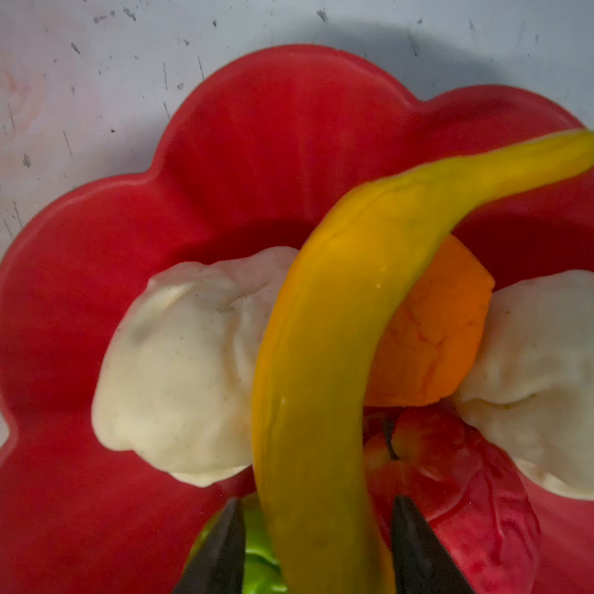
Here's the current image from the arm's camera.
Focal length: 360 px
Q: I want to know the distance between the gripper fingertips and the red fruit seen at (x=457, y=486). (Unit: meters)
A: Around 0.053 metres, I'd say.
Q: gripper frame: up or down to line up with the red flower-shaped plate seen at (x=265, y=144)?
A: In the gripper frame, pointing straight at the red flower-shaped plate seen at (x=265, y=144) requires the gripper to move up.
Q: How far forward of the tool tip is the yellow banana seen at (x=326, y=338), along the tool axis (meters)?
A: Looks like 0.006 metres.
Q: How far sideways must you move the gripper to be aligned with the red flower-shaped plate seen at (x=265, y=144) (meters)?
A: From here, 0.015 metres to the left.
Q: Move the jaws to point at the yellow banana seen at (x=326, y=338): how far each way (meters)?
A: Approximately 0.004 metres to the right and 0.047 metres up.
